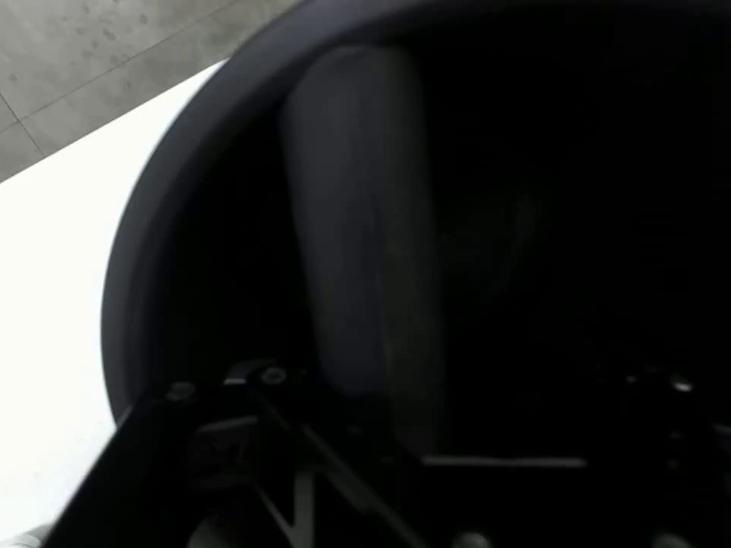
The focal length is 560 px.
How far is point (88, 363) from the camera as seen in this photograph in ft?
0.828

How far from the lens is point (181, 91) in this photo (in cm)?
21.3

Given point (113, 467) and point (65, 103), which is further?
point (65, 103)

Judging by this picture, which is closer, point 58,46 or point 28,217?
point 28,217

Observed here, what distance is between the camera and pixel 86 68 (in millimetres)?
980

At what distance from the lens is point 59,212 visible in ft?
0.741

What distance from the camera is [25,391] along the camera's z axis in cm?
25.5

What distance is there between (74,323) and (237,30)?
34.28 inches

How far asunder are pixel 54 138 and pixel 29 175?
0.941m

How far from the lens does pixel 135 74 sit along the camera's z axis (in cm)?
99.3

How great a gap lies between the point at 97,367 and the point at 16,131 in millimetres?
968

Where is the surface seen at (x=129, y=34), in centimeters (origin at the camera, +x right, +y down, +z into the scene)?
(-41.6, -42.2, 96.7)

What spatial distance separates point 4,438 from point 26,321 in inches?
2.63

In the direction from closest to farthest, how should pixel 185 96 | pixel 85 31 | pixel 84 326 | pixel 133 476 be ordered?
1. pixel 133 476
2. pixel 185 96
3. pixel 84 326
4. pixel 85 31

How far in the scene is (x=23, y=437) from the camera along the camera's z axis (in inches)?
10.41

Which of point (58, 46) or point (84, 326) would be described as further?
point (58, 46)

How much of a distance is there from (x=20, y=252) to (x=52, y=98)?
92.7cm

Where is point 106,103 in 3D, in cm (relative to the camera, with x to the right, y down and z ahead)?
(-47.6, -31.4, 100.6)

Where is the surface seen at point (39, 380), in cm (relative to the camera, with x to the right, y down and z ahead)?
(-15.2, 5.0, 25.4)

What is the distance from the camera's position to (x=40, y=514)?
0.928 feet

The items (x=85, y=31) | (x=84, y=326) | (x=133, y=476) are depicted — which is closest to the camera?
(x=133, y=476)

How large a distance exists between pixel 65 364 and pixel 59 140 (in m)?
0.932

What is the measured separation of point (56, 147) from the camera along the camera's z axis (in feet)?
3.369
